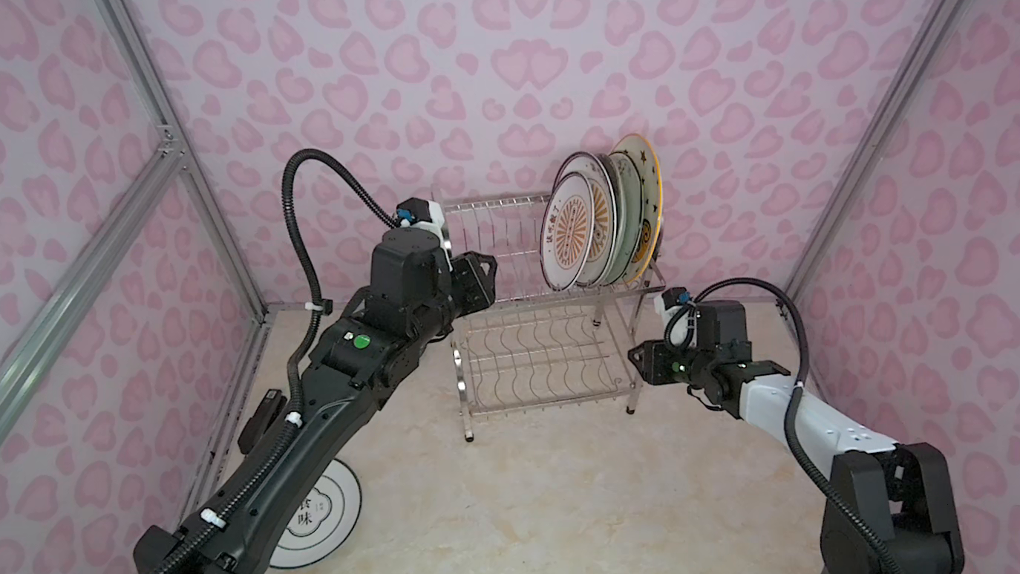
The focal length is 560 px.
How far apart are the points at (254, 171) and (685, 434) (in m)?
0.928
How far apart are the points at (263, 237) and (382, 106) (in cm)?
38.4
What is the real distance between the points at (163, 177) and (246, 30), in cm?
25.9
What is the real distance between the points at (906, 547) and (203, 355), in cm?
110.2
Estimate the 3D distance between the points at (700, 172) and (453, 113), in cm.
46.3
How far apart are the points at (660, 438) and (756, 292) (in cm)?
47.3
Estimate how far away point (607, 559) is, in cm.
88.0
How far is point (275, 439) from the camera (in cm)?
46.3
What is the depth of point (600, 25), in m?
0.850
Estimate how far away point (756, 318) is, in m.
1.216
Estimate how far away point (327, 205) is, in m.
1.078
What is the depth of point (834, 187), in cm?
104.9
